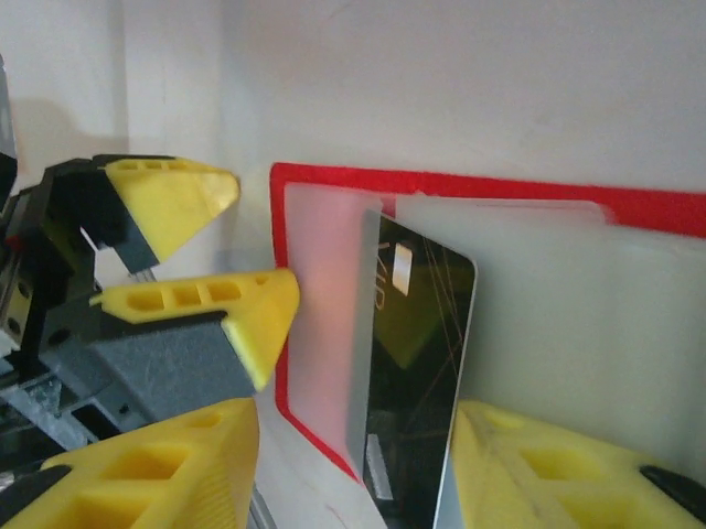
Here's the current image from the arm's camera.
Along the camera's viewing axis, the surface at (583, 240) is 3.3 in out.
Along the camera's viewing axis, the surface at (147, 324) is 4.8 in out.
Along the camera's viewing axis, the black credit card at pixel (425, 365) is 4.6 in out.
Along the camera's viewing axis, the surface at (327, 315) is 6.6 in out.
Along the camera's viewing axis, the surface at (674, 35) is 2.7 in out.
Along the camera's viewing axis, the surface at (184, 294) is 5.5 in out.
